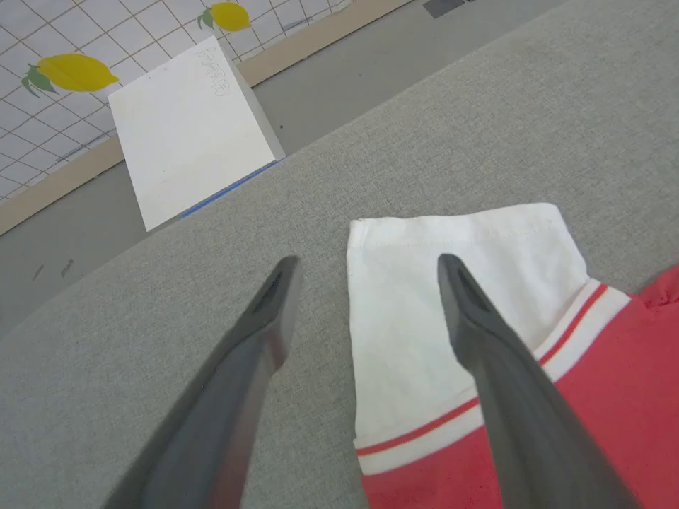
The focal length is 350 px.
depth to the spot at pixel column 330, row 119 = 60.6 cm
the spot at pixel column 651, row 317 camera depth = 15.4 cm
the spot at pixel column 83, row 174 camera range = 66.3 cm
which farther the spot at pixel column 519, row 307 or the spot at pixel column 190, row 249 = the spot at pixel column 190, row 249
